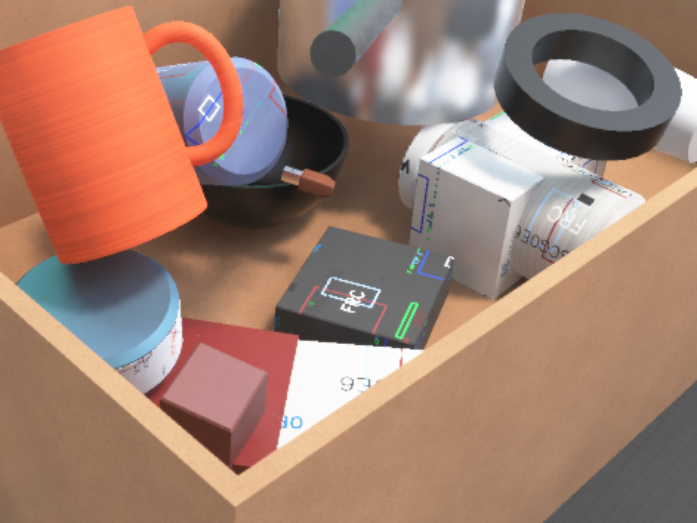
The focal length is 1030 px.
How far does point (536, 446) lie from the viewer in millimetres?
458

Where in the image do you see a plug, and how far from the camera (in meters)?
[310,181], 0.632 meters

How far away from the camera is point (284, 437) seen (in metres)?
0.51

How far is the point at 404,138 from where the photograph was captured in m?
0.82

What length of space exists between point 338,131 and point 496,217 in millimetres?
146

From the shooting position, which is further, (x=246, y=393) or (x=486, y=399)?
(x=246, y=393)

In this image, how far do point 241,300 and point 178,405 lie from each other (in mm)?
189

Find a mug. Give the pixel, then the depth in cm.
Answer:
[105,131], 45.6 cm

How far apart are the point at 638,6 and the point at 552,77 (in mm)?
152

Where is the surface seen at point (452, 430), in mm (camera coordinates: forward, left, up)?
(381, -38, -62)

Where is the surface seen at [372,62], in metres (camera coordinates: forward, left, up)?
(0.653, -0.015, 0.126)

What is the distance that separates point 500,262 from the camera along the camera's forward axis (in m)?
0.64

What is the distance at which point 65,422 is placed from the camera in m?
0.36

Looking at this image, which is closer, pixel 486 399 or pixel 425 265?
pixel 486 399

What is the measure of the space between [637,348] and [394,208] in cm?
26.9

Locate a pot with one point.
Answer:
[428,24]

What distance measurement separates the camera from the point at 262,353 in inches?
21.58

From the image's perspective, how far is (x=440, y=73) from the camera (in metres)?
0.66

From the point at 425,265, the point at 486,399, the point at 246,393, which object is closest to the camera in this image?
the point at 486,399

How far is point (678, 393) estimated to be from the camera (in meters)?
0.60
